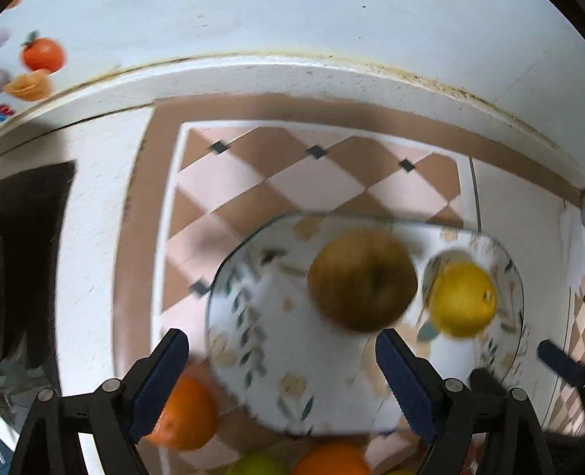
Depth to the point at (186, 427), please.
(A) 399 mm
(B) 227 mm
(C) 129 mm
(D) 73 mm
(C)
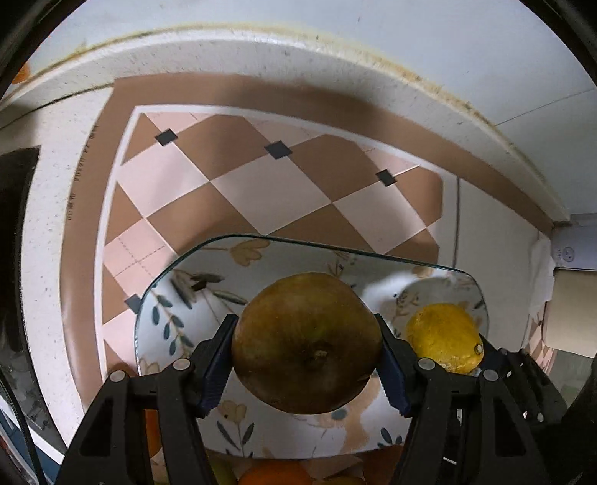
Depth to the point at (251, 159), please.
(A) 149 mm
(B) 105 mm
(A)
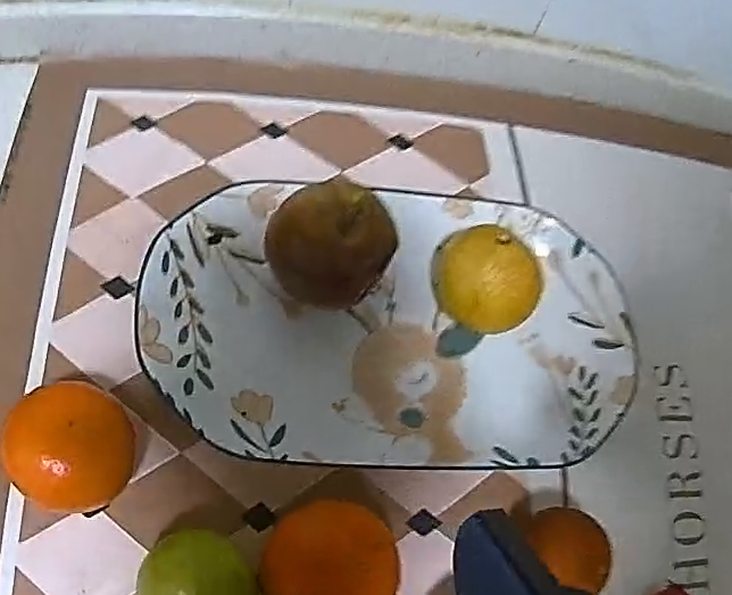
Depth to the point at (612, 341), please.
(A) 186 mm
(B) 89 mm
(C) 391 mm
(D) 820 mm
(C)
